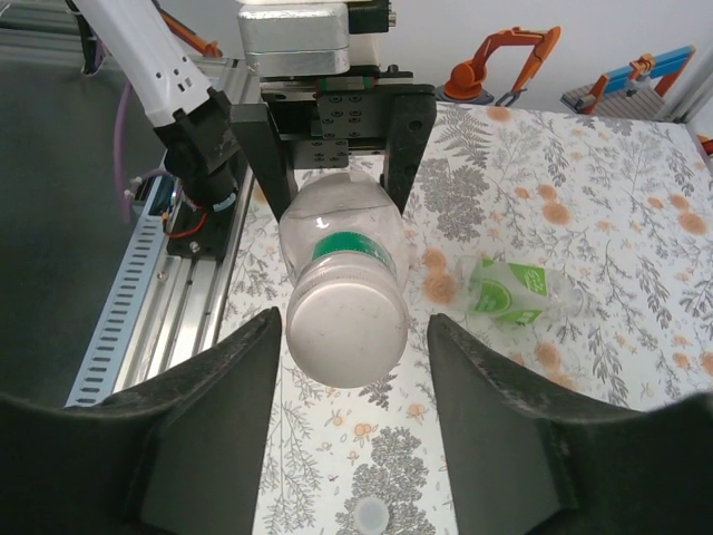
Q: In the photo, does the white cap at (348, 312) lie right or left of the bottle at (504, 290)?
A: left
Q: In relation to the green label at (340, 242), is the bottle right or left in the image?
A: right
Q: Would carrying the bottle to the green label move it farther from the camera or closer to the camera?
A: closer
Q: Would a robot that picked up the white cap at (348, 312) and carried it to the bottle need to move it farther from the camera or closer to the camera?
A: farther
